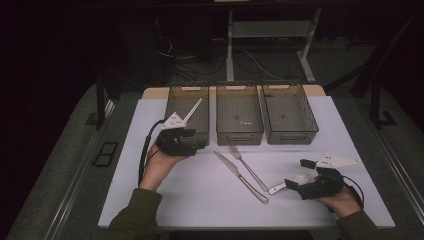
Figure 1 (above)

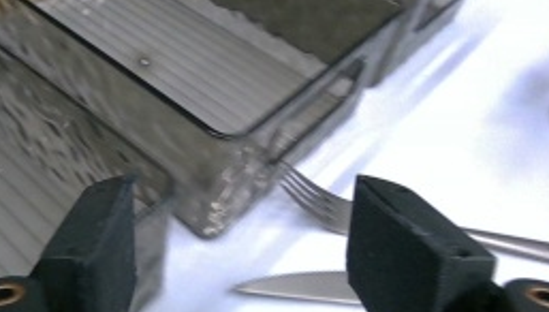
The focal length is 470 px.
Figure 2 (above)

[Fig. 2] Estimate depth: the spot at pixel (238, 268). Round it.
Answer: 9 inches
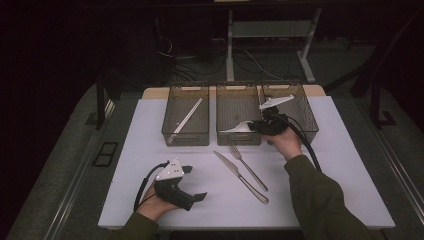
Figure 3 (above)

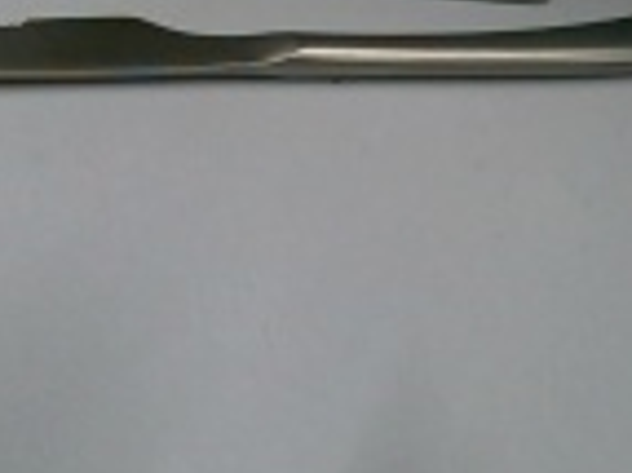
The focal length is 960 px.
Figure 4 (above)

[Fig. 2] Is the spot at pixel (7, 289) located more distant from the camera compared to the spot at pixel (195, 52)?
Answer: no
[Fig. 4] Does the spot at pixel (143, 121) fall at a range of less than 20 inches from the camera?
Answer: yes
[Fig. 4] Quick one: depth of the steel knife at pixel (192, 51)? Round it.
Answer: 9 inches
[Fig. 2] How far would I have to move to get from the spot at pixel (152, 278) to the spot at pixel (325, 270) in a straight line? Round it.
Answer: 4 inches
